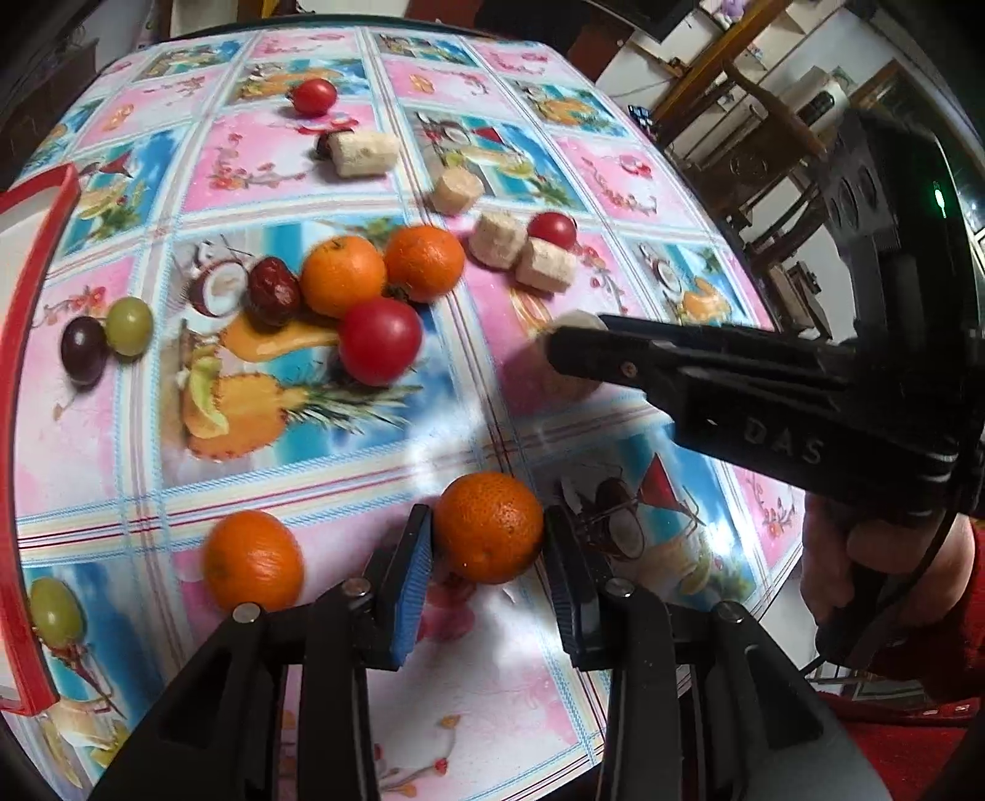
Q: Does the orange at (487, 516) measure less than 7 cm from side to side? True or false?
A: true
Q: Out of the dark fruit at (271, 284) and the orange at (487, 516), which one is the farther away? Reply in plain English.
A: Ranking the dark fruit at (271, 284) and the orange at (487, 516) by depth, the farther comes out as the dark fruit.
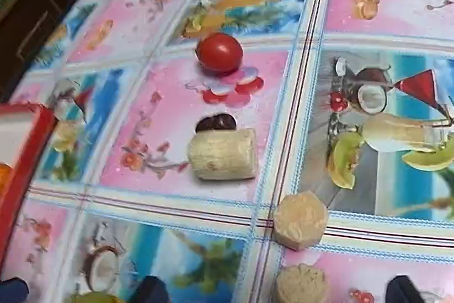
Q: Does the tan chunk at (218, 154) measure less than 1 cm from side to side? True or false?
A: false
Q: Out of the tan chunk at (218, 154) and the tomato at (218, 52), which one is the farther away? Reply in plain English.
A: Ranking the tan chunk at (218, 154) and the tomato at (218, 52) by depth, the farther comes out as the tomato.
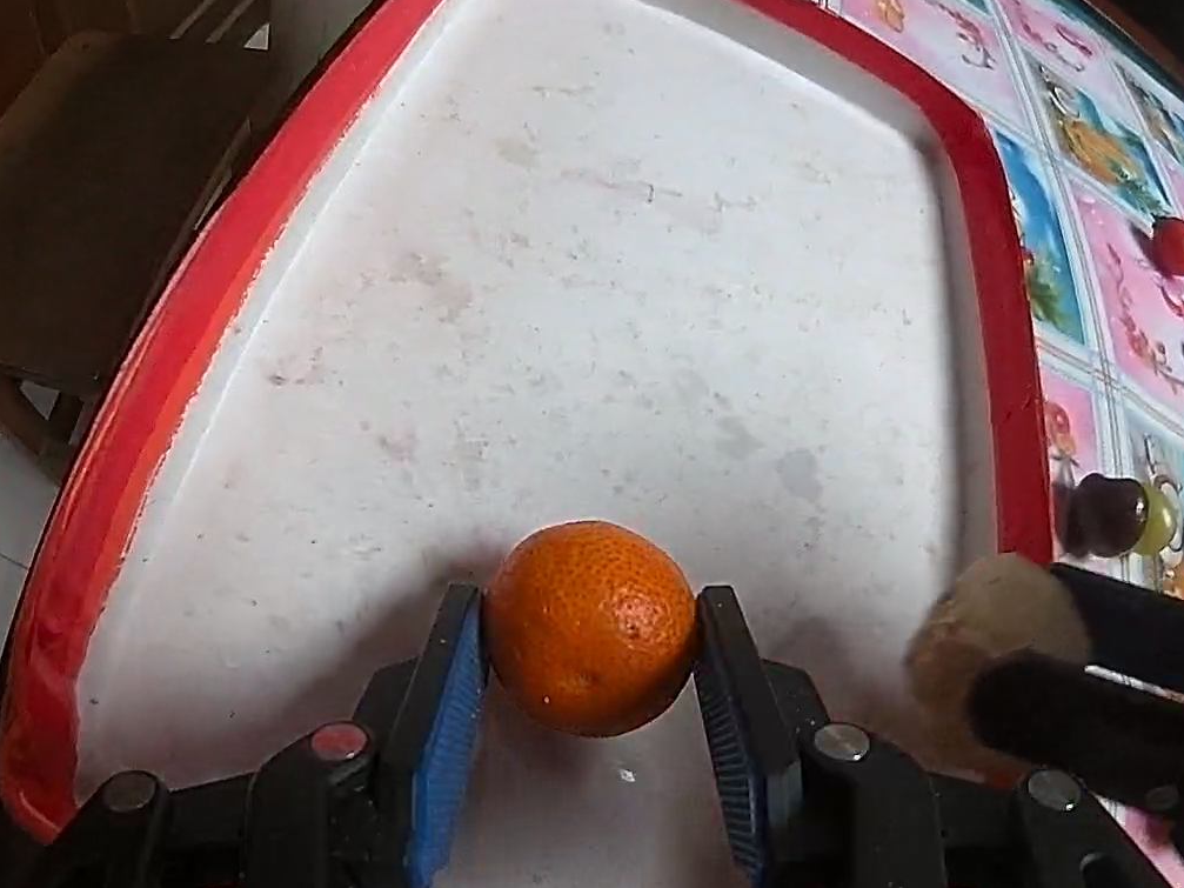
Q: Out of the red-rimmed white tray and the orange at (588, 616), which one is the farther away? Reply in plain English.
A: Ranking the red-rimmed white tray and the orange at (588, 616) by depth, the farther comes out as the red-rimmed white tray.
